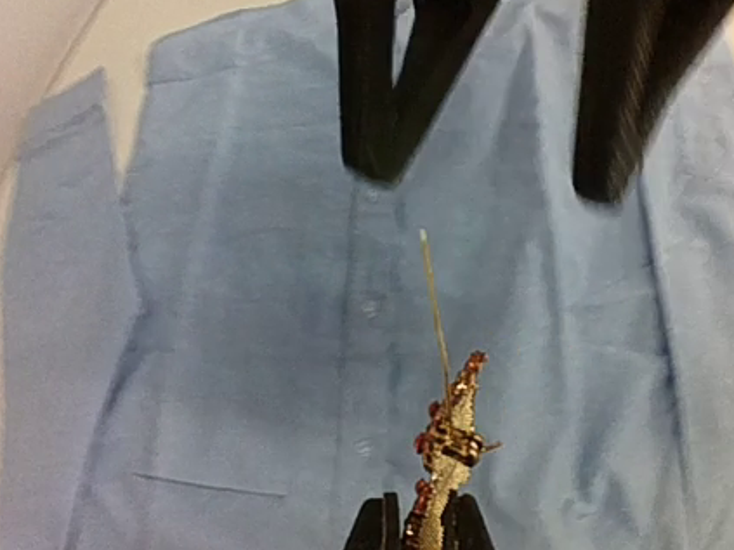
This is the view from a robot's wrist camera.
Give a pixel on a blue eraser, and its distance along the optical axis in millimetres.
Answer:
No blue eraser in view, so I can't say.
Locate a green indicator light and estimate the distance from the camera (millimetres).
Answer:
I'd need a view that shows the green indicator light, and this one doesn't.
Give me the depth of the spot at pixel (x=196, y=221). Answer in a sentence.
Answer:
The camera is 433mm from the spot at pixel (x=196, y=221).
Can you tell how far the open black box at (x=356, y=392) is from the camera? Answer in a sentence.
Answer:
I'd need a view that shows the open black box, and this one doesn't.
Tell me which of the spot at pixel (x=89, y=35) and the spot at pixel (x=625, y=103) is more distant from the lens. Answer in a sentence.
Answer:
That would be the spot at pixel (x=89, y=35).
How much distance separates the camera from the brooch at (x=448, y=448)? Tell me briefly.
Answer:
Looks like 100mm.
